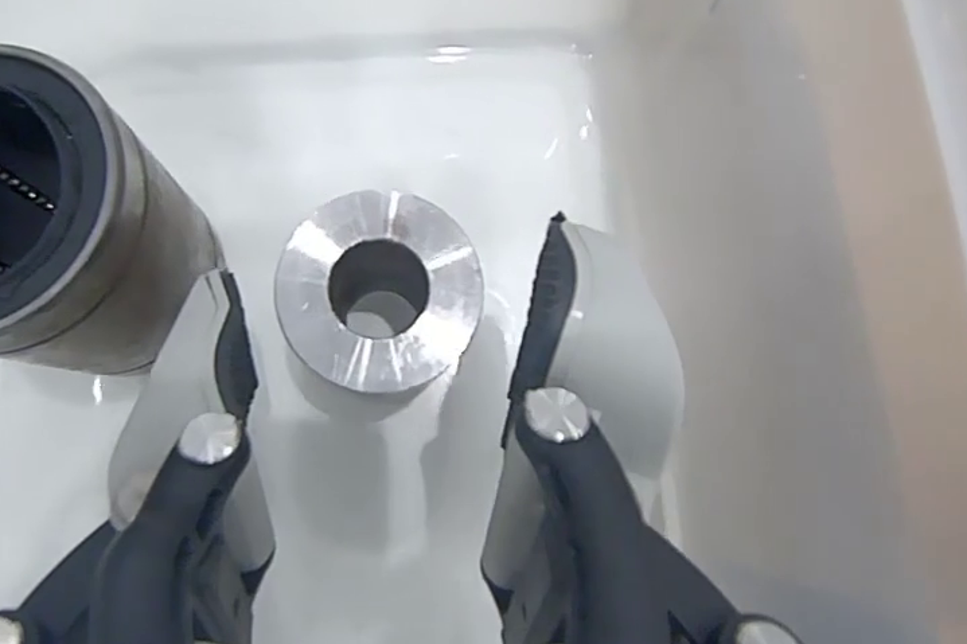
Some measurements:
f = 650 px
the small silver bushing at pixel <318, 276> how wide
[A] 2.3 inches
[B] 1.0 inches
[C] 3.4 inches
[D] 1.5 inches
[D]
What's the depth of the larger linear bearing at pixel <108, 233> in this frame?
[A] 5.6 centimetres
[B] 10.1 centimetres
[B]
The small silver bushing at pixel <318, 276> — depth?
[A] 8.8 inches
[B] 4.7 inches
[B]
